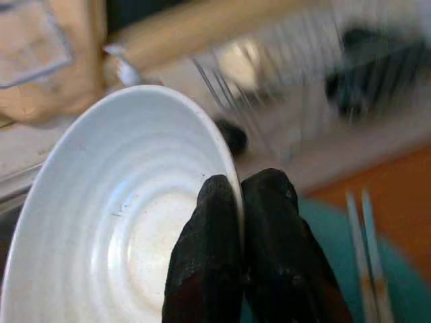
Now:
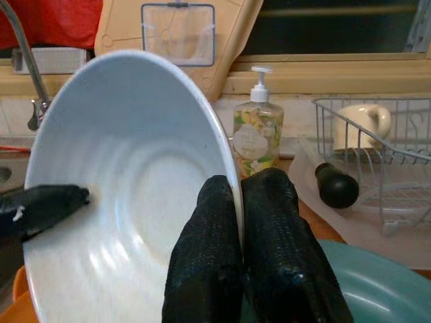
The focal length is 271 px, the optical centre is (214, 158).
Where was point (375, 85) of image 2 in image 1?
[248, 20]
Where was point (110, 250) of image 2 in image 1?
out of view
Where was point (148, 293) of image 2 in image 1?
out of view
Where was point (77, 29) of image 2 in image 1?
out of view
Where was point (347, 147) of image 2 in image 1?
[236, 93]
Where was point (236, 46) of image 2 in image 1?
[93, 30]
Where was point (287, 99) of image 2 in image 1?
[171, 65]
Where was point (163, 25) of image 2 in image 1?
out of view
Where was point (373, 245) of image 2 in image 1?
hidden
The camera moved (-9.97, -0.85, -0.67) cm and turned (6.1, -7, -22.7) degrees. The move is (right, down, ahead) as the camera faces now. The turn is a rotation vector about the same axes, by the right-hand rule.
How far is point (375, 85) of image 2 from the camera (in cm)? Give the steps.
Same point in image 1: (248, 20)
Lens distortion: small
With the camera's turn undone = (248, 20) rotated by (-6.1, 7, 22.7) degrees = (324, 80)
Parallax in x = 324 − 375 = -51 px
Pixels from centre = 324 − 214 = 110 px
Depth = (focal length × move right − pixels from centre × move ahead) / parallax = (271 × (-9.97) − 110 × (-0.67)) / (-51) = (-2701.87 − (-73.7)) / (-51) = -2628.17 / (-51) = 51.5 cm
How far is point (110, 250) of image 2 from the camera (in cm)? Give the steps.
Same point in image 1: out of view, so can't triangulate
Depth by eye ≈ 18.6 cm
